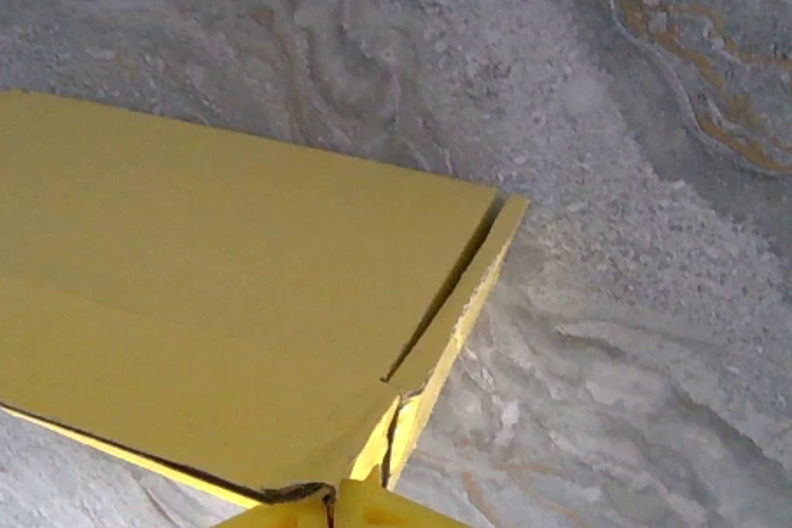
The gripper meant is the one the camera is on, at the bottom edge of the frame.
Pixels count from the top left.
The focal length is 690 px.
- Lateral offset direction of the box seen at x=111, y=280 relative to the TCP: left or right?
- The answer is left.
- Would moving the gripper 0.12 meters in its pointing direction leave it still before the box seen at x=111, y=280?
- No
